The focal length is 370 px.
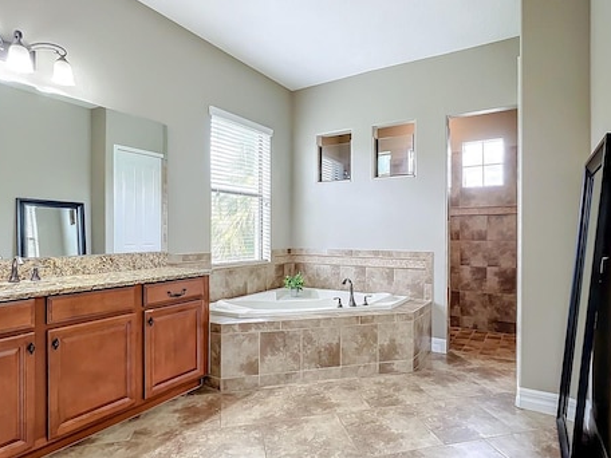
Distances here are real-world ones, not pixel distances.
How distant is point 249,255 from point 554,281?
2.97m

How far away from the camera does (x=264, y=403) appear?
8.68 ft

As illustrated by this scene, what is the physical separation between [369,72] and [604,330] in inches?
134

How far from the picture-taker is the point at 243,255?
417cm

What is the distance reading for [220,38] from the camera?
3.57 m

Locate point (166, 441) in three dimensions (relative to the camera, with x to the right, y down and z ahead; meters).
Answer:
(-0.79, 1.22, 2.17)

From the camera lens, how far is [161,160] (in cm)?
321

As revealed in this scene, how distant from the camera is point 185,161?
3.45 meters

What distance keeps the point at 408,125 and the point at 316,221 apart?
1.53m

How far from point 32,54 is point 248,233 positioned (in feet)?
7.81

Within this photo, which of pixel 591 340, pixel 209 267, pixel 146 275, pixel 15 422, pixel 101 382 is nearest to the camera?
pixel 591 340

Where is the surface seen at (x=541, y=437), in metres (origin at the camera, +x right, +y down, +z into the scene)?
(1.39, 1.22, 2.07)

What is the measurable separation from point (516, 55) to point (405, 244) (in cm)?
206

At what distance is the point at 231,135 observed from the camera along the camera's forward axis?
13.2 feet

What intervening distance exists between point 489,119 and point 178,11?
363cm

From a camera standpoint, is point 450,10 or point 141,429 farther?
point 450,10

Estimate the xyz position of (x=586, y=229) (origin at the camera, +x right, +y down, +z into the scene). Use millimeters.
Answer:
(1567, 4, 1972)

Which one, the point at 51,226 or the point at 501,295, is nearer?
the point at 51,226

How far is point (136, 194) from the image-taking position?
301 centimetres

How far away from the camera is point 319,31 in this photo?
338cm

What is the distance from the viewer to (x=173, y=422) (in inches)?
94.4

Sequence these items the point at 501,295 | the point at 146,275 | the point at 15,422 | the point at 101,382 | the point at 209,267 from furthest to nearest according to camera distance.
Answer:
the point at 501,295, the point at 209,267, the point at 146,275, the point at 101,382, the point at 15,422

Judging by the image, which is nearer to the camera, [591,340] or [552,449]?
[591,340]
